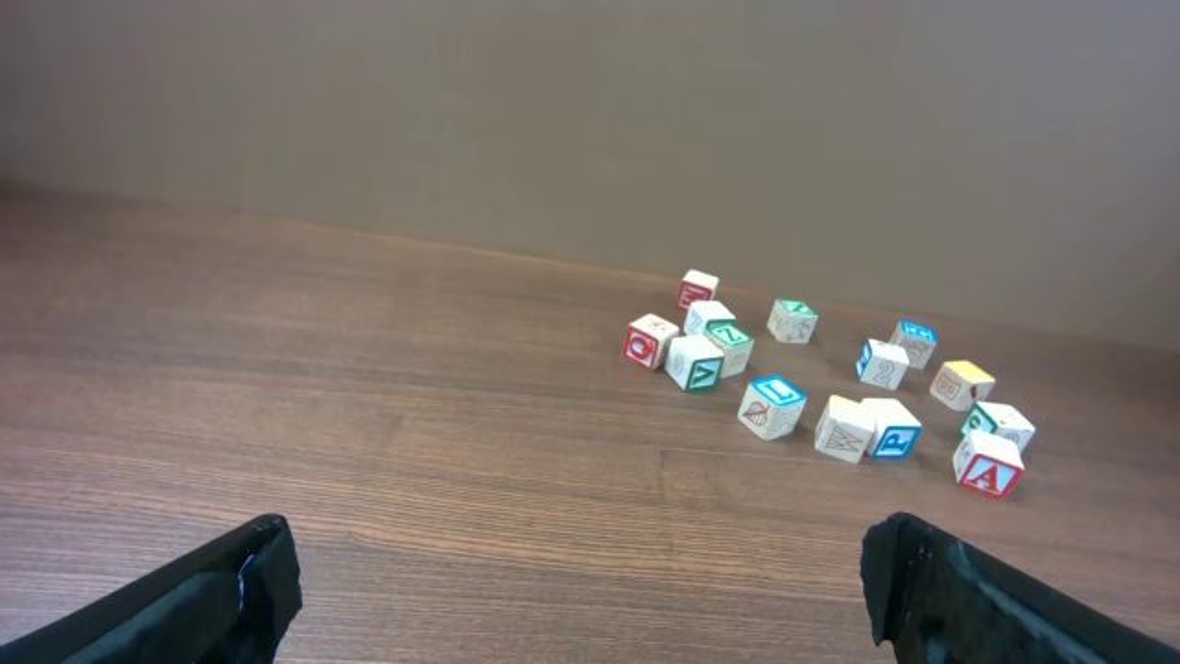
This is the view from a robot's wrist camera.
Prompt: When swapping the numeral cube seen at [777, 399] and the cream cube seen at [965, 384], which object travels toward the right of the frame: the numeral cube seen at [777, 399] or the cream cube seen at [965, 384]?
Response: The numeral cube

Prompt: Would 'it's to the right of the numeral cube seen at [777, 399]' be a correct hint for locating the cream cube seen at [965, 384] in this photo?
Response: Yes

